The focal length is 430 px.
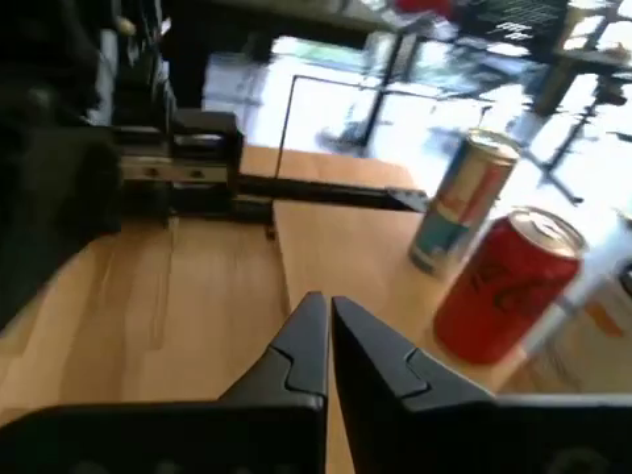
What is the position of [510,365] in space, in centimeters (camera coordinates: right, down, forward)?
(16.0, 10.6, 35.6)

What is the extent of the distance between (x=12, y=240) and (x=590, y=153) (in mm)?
4176

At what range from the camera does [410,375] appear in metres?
0.064

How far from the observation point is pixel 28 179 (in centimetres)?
15.1

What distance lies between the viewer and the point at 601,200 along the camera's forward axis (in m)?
2.921

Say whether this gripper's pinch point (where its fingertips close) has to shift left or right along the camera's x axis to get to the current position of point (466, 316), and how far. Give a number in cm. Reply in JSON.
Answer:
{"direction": "right", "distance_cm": 10.9}

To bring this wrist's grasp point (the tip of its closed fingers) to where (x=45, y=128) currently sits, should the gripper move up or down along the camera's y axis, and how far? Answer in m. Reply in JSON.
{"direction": "up", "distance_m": 0.061}

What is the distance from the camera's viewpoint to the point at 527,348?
0.375 meters

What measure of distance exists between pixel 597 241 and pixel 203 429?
292.1 cm

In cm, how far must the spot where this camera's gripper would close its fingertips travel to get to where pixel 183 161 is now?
12.4

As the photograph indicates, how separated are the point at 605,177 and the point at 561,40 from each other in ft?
5.609

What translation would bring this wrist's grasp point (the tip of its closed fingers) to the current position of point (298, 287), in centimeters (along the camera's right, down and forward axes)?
(-2.2, 2.5, 26.2)

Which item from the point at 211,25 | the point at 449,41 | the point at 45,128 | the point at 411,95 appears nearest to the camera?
the point at 45,128

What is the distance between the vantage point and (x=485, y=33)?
1.923 metres

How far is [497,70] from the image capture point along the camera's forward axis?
3237 millimetres

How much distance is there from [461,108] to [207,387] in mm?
3576

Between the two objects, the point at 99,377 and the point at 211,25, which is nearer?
the point at 99,377

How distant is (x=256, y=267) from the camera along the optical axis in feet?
1.440

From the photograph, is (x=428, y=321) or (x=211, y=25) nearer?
(x=428, y=321)

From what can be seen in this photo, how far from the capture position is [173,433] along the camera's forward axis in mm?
33

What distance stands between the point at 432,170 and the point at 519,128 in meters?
1.358

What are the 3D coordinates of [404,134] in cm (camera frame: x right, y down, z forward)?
(58.2, -67.1, 284.0)

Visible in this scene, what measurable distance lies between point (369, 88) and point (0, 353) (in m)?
3.188

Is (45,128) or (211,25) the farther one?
(211,25)

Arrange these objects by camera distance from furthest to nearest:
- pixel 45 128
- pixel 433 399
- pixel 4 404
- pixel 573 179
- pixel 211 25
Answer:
pixel 573 179 → pixel 211 25 → pixel 4 404 → pixel 45 128 → pixel 433 399

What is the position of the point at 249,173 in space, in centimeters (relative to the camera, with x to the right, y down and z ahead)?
(-8.9, -8.5, 56.7)

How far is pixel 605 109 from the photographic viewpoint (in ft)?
11.005
